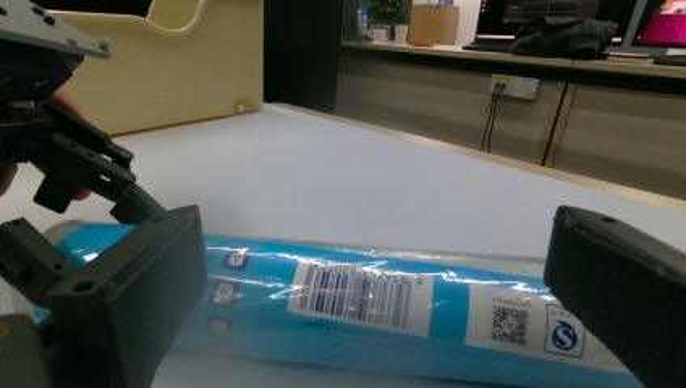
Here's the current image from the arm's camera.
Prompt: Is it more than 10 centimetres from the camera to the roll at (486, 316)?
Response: yes

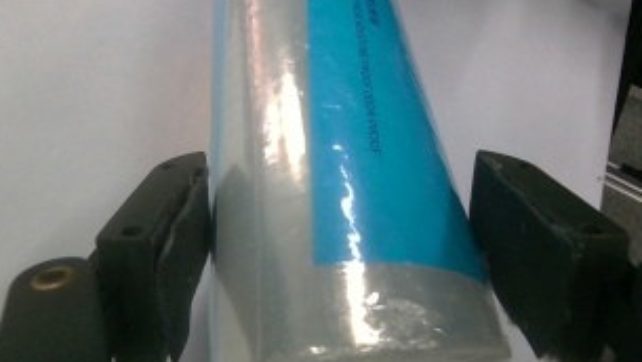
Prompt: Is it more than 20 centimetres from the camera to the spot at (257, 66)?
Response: no

